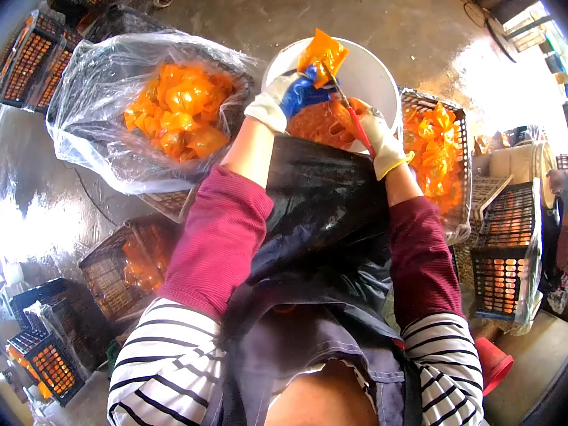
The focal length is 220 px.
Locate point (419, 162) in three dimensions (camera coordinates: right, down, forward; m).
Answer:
(0.429, -0.157, 0.583)

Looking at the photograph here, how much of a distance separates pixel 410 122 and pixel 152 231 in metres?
0.943

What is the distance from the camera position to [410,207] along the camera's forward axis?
0.948 feet

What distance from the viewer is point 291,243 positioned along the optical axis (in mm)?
370

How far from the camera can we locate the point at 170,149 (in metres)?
0.504

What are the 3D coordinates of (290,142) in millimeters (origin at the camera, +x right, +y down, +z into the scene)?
(11, -115, 346)

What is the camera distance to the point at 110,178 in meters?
0.360

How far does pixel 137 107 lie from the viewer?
1.541 ft

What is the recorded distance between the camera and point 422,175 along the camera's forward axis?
59.6cm

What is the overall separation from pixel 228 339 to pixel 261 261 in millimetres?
206

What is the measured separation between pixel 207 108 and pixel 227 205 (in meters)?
0.374

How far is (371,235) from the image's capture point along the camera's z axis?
399 mm

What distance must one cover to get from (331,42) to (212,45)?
10.69 inches

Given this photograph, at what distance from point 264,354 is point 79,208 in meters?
1.256

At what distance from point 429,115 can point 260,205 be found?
63.7 centimetres

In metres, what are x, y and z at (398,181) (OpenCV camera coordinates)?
(0.180, -0.048, 0.308)

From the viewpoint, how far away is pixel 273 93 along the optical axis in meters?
0.297

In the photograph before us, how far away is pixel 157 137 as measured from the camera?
0.511m
